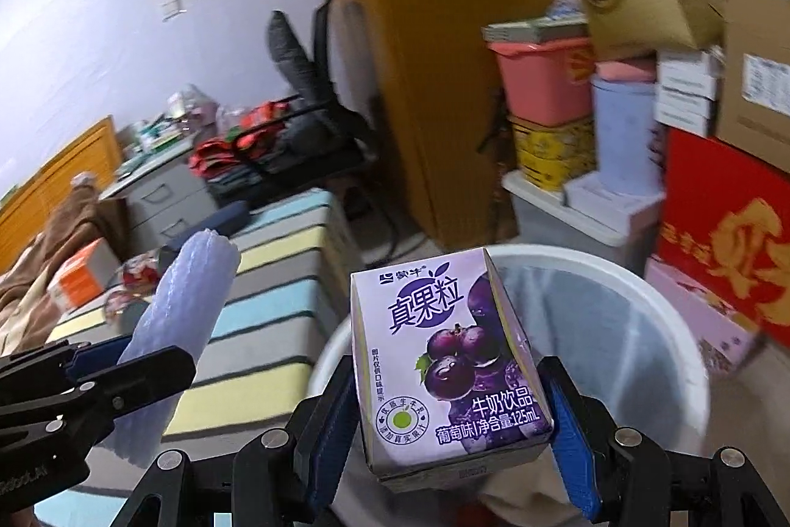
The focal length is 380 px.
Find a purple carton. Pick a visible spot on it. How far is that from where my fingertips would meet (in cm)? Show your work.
Where the fingertips would meet: pixel (448, 376), depth ≈ 12.9 cm
Purple carton: pixel (449, 391), depth ≈ 9.5 cm
Ahead = object depth − fingertip depth = 9.5 − 12.9 = -3.4 cm
Right of the fingertips ≈ 0.0 cm
Down from the fingertips ≈ -0.5 cm
Straight-line distance = √(ahead² + right² + down²) = √((-3.4)² + 0.0² + (-0.5)²) = 3.4 cm
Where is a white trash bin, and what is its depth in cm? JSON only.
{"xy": [625, 347], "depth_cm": 25.1}
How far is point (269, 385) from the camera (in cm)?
24.2
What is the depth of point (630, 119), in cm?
64.3
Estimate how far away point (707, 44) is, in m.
0.403
